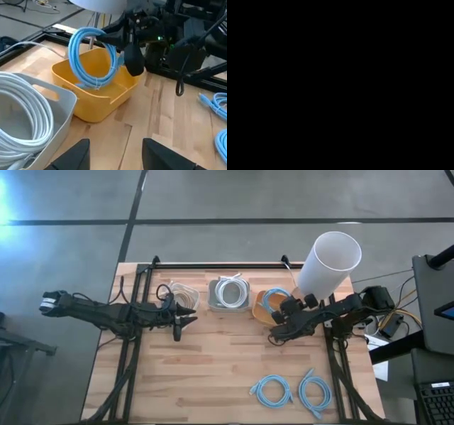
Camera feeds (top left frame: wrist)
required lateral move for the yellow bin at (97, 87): left
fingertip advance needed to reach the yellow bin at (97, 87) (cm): 34.7
